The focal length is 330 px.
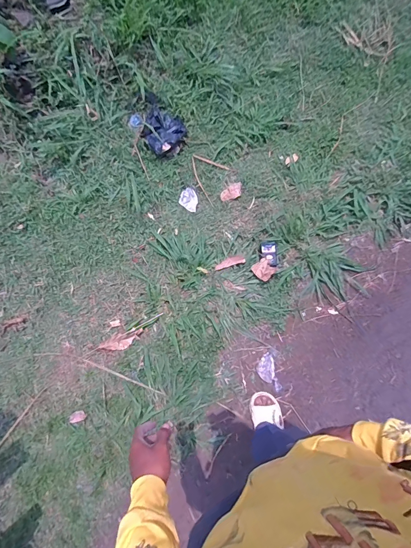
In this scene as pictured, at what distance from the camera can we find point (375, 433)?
1.600 feet

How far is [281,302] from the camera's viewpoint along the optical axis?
1390 mm

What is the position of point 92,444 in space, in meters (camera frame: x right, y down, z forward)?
(-0.437, 0.662, 1.274)

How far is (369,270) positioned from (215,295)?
0.668 m

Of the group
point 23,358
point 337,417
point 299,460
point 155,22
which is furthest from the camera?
point 155,22

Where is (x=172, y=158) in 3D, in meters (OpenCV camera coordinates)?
(-0.163, -0.561, 1.601)

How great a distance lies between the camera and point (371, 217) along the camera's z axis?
144.5 cm

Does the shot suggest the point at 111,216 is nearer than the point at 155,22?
Yes

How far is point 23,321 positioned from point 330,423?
1.316m

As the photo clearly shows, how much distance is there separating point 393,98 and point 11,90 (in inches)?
73.11

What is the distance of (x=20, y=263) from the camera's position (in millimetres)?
1450

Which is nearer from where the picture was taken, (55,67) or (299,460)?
(299,460)

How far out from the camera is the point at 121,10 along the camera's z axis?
1601mm

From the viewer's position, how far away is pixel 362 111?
1678mm

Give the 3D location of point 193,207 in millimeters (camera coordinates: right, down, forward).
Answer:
(-60, -321, 1575)

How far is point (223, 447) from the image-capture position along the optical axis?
48.70 inches

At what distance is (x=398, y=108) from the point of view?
1.657 meters

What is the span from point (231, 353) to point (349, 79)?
1.560 metres

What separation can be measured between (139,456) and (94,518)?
0.928 m

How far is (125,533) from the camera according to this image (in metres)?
0.433

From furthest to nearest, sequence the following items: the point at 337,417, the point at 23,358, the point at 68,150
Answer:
the point at 68,150 → the point at 23,358 → the point at 337,417

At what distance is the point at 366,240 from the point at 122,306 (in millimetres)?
1112

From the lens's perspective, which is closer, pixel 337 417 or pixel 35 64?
pixel 337 417
